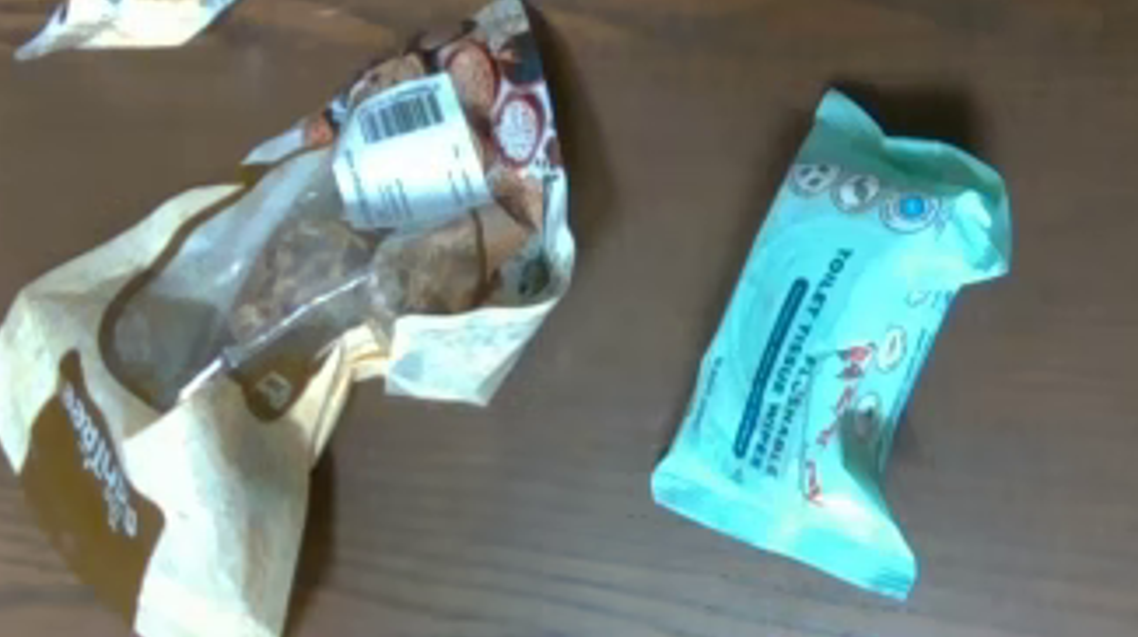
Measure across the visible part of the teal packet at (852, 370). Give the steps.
True size: about 11.3 cm
Edges: (773, 551), (950, 147)
Size in the image = sqrt((950 - 773)^2 + (551 - 147)^2) = 441 px
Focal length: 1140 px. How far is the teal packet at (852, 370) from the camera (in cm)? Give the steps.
Distance from the camera = focal length * true size / size in the image = 1140 * 11.3 / 441 = 29.2 cm
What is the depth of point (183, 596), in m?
0.331
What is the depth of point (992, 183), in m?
0.278
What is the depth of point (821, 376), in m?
0.281
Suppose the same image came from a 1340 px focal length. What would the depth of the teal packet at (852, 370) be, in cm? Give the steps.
Distance from the camera = focal length * true size / size in the image = 1340 * 11.3 / 441 = 34.3 cm
